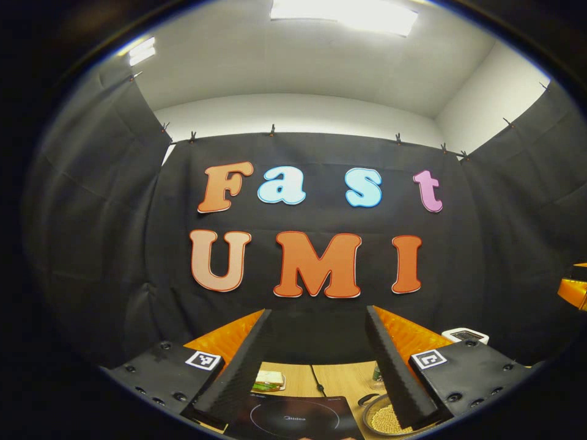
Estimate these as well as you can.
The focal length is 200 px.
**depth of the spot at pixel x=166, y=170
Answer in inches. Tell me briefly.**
Depth: 36.7 inches.

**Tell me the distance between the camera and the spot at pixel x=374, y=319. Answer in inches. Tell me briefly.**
4.3 inches or so.

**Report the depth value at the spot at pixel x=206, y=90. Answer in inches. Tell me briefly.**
About 75.9 inches from the camera.

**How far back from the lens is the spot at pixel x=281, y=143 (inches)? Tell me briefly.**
Its depth is about 39.9 inches.

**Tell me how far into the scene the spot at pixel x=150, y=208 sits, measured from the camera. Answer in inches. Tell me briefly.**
It's roughly 32.6 inches from the lens.

